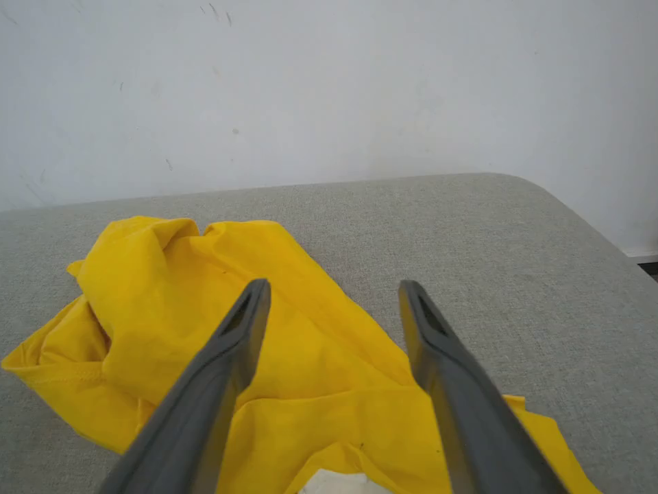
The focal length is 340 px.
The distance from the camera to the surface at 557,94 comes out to 51.5 cm.
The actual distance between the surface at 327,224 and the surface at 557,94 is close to 44.6 cm.
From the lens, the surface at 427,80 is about 50.3 cm away.
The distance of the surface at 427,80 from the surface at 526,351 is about 42.0 cm.
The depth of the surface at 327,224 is 36.4 cm.
